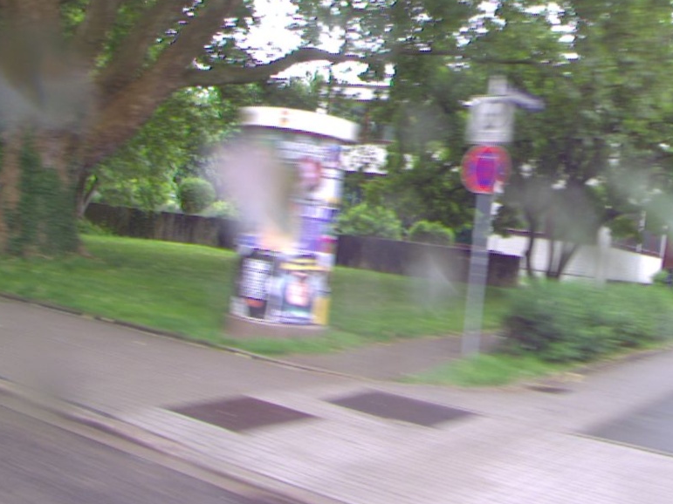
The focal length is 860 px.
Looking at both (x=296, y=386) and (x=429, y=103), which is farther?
(x=429, y=103)

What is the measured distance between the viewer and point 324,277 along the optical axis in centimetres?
1133

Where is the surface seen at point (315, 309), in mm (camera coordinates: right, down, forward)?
(-238, 719, 11192)

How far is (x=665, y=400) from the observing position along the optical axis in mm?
9953

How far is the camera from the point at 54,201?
16.8 m

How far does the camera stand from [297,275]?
35.9 ft

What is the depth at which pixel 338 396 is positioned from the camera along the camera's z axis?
8.54 metres

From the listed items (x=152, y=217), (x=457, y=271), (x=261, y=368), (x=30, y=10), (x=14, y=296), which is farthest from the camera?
(x=152, y=217)

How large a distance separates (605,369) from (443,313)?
4.89m

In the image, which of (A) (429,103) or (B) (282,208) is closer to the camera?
(B) (282,208)

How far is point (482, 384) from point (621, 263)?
28667 millimetres

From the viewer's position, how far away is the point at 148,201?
41175mm

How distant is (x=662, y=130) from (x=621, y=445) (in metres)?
15.8

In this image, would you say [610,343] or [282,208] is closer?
[282,208]

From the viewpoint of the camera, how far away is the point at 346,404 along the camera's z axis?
817 centimetres

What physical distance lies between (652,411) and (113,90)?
12.6 m

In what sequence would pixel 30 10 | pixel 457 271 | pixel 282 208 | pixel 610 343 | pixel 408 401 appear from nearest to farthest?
pixel 408 401
pixel 282 208
pixel 610 343
pixel 30 10
pixel 457 271

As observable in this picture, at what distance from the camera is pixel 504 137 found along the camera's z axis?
41.4 feet

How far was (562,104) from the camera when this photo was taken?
78.6 ft

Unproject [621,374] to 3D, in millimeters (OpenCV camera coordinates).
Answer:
(4292, 1775, 12469)

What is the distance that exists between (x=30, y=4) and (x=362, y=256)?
18974 mm

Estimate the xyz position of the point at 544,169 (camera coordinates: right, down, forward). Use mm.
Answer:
(7335, -2821, 29712)

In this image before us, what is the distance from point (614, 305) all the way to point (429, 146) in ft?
52.1
